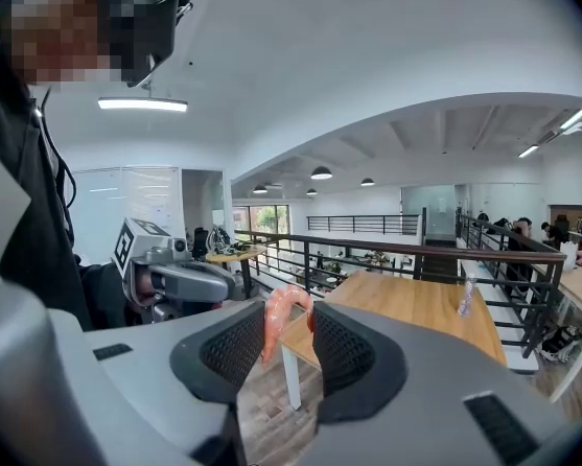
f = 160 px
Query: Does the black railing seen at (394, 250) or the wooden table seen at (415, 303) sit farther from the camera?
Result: I'd go with the black railing.
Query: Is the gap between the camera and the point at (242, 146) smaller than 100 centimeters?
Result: nope
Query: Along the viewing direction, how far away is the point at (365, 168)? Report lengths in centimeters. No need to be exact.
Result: The depth is 528 centimeters.
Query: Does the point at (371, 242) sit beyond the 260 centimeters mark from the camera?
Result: nope
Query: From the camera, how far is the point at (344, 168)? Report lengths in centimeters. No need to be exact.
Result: Maybe 537 centimeters.
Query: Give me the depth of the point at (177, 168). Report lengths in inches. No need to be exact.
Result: About 86 inches from the camera.
